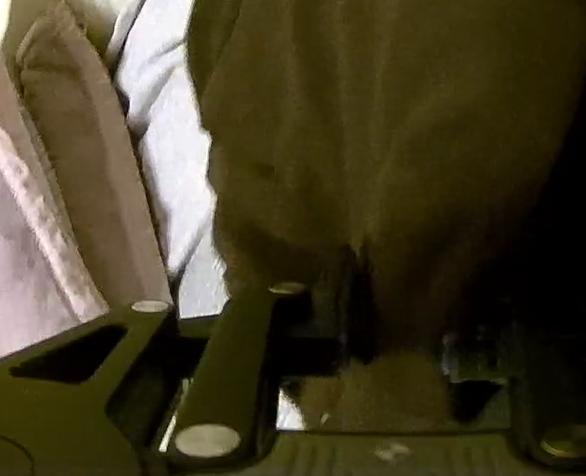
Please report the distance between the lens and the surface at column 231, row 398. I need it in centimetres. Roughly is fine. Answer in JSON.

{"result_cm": 8}

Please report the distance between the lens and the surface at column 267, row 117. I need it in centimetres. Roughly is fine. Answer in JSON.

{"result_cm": 23}

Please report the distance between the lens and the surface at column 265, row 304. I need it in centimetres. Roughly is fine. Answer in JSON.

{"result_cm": 10}

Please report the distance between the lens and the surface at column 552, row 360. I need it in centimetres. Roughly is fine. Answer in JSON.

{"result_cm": 8}

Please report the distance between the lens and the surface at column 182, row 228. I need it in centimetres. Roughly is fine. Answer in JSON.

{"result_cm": 57}

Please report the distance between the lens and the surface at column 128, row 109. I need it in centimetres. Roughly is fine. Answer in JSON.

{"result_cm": 62}

